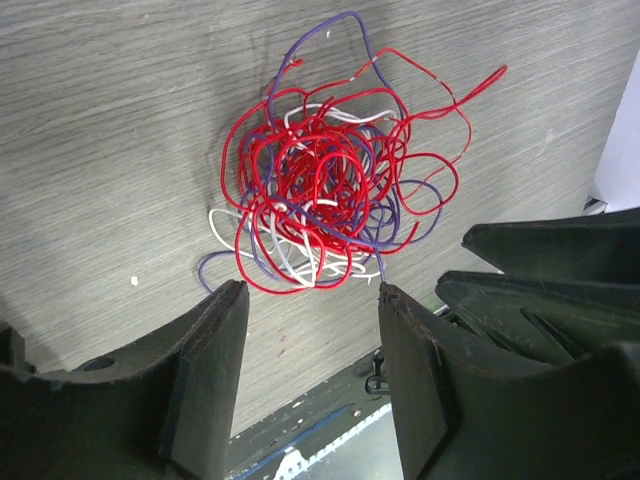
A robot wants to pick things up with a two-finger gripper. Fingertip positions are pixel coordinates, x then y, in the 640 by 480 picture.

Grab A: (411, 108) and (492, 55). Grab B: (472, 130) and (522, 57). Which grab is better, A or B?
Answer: A

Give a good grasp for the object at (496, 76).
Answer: [[435, 77], [460, 97]]

